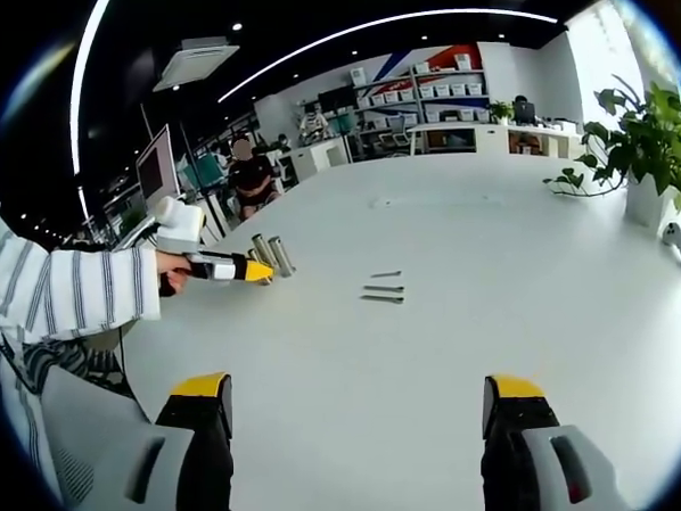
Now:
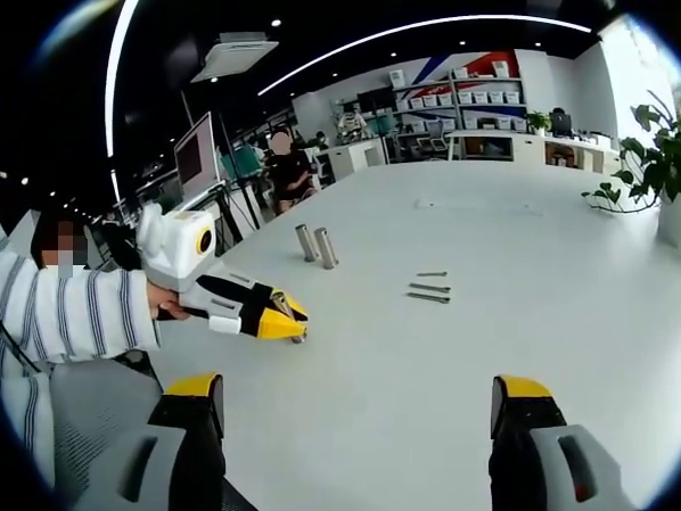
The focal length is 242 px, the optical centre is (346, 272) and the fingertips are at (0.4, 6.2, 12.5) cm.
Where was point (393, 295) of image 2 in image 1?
[348, 299]
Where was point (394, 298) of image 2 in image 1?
[349, 302]
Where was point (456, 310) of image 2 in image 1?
[409, 309]
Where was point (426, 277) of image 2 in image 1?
[381, 278]
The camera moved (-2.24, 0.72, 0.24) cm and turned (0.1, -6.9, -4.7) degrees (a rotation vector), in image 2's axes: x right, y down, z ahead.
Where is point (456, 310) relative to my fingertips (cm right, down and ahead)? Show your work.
In image 1: (409, 309)
Lens distortion: too large to triangulate
Estimated depth ~ 24.3 cm
Right of the camera ~ 12.0 cm
Down from the camera ~ 4.1 cm
Offset = (right, down, depth) - fingertips = (12.0, 4.1, 24.3) - (0.4, 6.2, 12.5) = (11.6, -2.1, 11.8) cm
Between the fingers? no
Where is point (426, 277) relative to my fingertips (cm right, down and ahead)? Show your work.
In image 1: (381, 278)
Lens distortion: too large to triangulate
Estimated depth ~ 30.4 cm
Right of the camera ~ 10.5 cm
Down from the camera ~ 0.6 cm
Offset = (right, down, depth) - fingertips = (10.5, 0.6, 30.4) - (0.4, 6.2, 12.5) = (10.1, -5.6, 17.9) cm
Between the fingers? no
